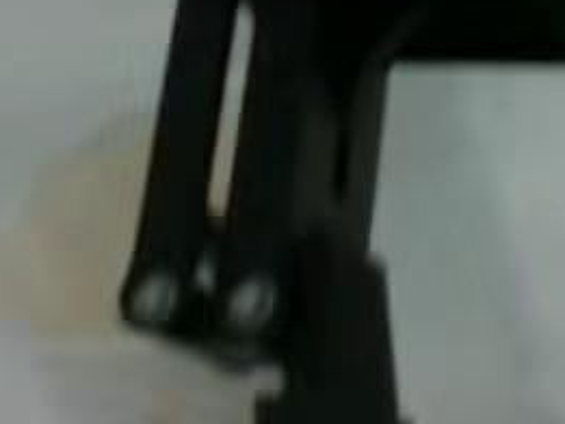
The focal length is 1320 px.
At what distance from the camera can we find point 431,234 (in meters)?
0.343

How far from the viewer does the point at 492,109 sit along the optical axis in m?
0.379

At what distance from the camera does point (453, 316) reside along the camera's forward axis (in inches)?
12.51

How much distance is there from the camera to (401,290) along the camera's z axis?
329 millimetres

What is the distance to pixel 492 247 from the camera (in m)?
0.333

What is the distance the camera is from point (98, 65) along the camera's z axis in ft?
1.494

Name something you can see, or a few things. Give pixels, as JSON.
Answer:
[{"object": "water stains", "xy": [66, 256]}]

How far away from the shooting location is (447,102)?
15.24 inches

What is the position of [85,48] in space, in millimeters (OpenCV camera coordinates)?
(-71, -59, 468)

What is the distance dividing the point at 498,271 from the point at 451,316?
1.8 cm

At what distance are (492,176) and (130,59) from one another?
153mm

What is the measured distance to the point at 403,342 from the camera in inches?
12.37

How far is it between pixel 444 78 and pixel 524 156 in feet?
0.158

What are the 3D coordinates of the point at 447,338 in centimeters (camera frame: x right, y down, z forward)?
(3.8, 3.0, 31.2)
